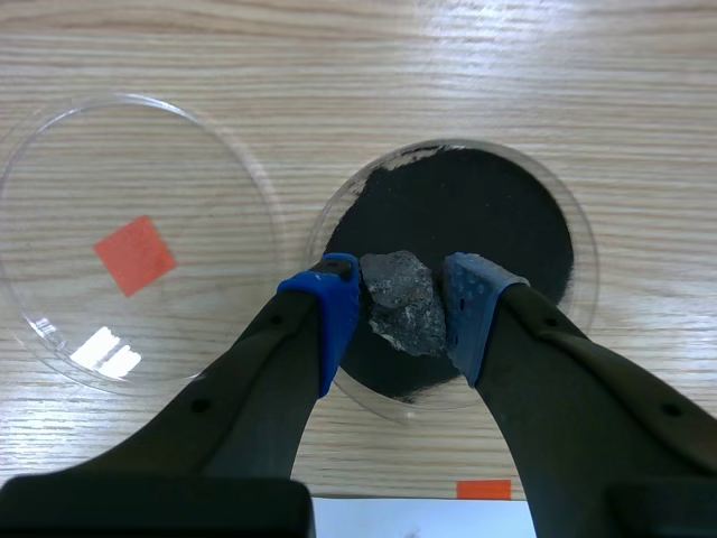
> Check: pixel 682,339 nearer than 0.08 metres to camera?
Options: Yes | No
No
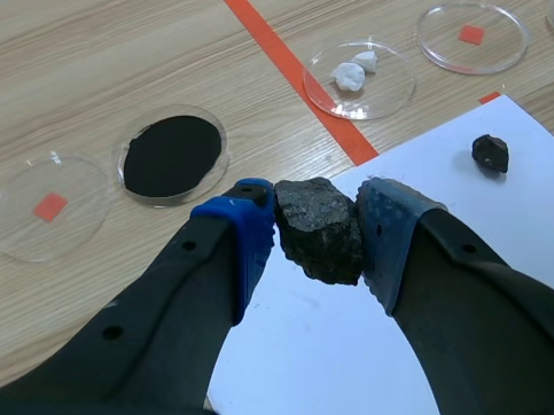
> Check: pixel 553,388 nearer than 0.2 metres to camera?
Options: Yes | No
Yes
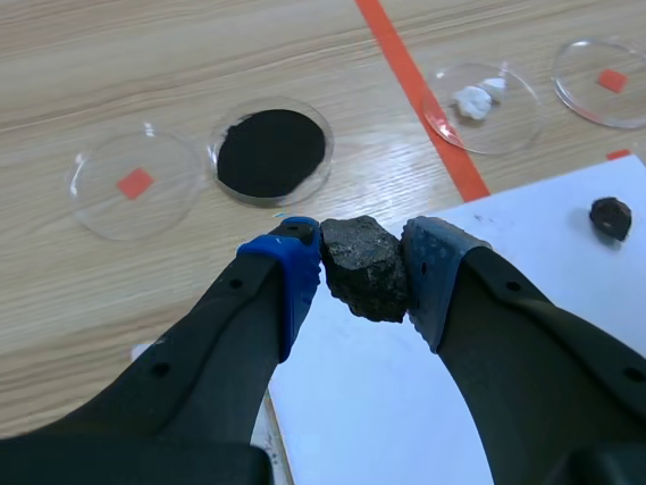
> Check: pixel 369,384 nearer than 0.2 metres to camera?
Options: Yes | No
No
